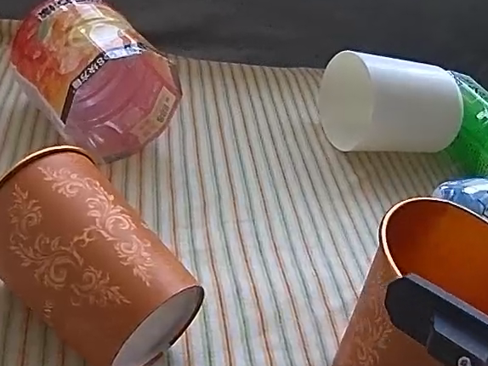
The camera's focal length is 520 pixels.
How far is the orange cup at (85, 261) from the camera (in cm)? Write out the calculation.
True span ≈ 5.6 cm
Opposite edges: (31, 308), (139, 216)
Apparent span = √((139 - 31)² + (308 - 216)²) = 142 px
Depth = focal length · true span / apparent span = 520 · 5.6 / 142 = 20.5 cm
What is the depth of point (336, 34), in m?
0.481
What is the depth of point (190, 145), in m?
0.348
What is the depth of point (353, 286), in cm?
27.8
